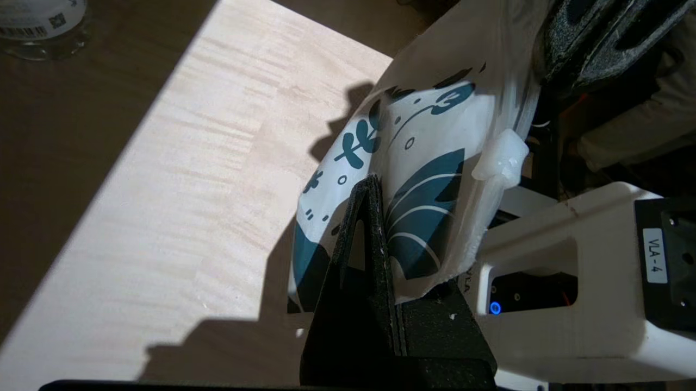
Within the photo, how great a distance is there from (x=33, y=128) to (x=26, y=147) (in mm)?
15

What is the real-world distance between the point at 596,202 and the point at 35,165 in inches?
16.56

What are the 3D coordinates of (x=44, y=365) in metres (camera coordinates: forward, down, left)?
(0.195, 0.093, 0.170)

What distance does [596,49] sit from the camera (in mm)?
72

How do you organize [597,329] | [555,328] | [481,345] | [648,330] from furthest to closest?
[555,328] > [597,329] > [648,330] > [481,345]

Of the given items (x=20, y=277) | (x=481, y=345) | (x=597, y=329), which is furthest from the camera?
(x=597, y=329)

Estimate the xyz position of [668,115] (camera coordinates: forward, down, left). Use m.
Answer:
(1.172, -0.279, -1.066)

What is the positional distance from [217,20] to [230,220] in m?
0.181

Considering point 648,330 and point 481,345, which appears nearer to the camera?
point 481,345

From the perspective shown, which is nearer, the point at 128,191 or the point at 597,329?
the point at 128,191

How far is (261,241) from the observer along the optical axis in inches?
10.09

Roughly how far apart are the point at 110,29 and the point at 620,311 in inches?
17.10

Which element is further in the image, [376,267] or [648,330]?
[648,330]

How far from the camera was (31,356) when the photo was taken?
0.195m

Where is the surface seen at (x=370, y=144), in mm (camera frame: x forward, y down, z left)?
(136, -21, -8)

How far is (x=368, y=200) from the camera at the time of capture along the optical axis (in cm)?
10.0

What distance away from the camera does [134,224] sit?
9.16 inches

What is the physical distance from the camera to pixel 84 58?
0.847 feet

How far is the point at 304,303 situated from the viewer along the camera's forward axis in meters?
0.117

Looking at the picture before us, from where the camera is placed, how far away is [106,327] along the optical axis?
0.210 metres

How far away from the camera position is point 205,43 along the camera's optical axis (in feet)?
0.965

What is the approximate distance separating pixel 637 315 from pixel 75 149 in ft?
1.300

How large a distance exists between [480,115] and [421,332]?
0.175 ft
